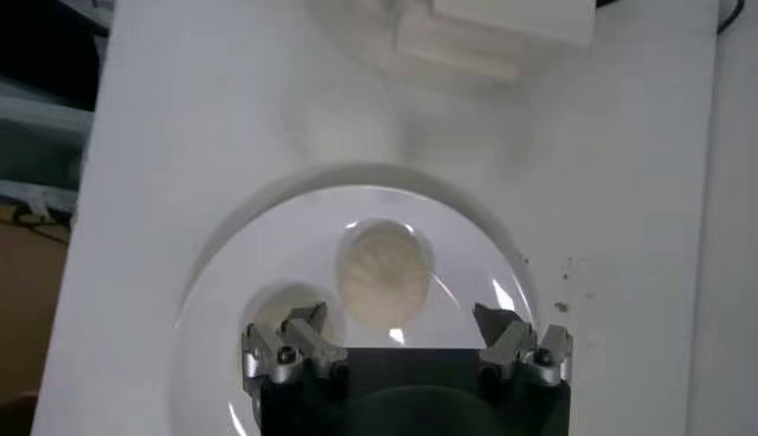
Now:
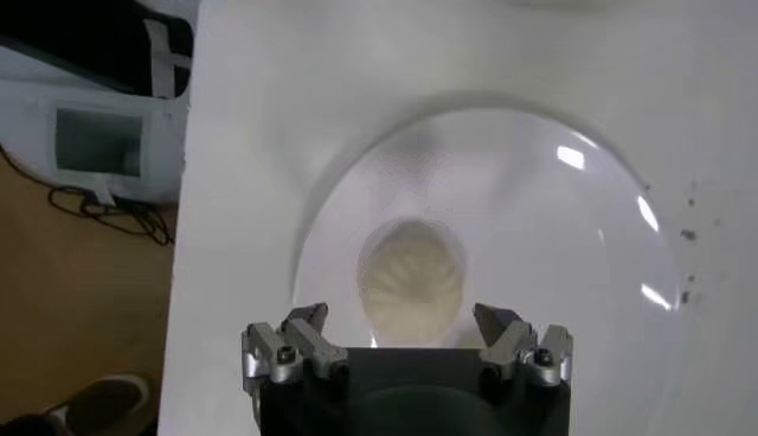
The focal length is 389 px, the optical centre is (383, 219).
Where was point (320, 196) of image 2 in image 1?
[212, 253]
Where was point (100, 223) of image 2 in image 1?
[32, 232]
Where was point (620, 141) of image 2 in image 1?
[504, 216]
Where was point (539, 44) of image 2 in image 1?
[434, 122]
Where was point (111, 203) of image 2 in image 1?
[45, 214]
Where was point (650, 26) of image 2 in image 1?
[538, 113]
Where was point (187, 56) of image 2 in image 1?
hidden
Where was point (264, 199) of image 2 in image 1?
[156, 253]
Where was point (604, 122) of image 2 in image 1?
[490, 198]
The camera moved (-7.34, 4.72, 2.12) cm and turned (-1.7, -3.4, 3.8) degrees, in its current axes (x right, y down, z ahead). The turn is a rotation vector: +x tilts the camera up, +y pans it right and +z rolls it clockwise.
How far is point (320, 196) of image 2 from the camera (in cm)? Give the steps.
Match in image 1: (212, 253)
Lens distortion: small
Without the rotation = (212, 253) rotated by (1.7, 3.4, -3.8) degrees = (241, 251)
Disparity in x = 241 - 320 = -79 px
Pixels from centre = 241 - 383 = -142 px
Depth = (focal length * move right - pixels from centre * move ahead) / disparity = (389 * (-7.34) - (-142) * 2.12) / (-79) = (-2855.26 - (-301.04)) / (-79) = -2554.22 / (-79) = 32.3 cm
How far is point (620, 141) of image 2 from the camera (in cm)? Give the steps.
Match in image 1: (504, 216)
Lens distortion: small
Without the rotation = (504, 216) rotated by (1.7, 3.4, -3.8) degrees = (529, 195)
Disparity in x = 529 - 620 = -91 px
Pixels from centre = 529 - 383 = 146 px
Depth = (focal length * move right - pixels from centre * move ahead) / disparity = (389 * (-7.34) - 146 * 2.12) / (-91) = (-2855.26 - 309.52) / (-91) = -3164.78 / (-91) = 34.8 cm
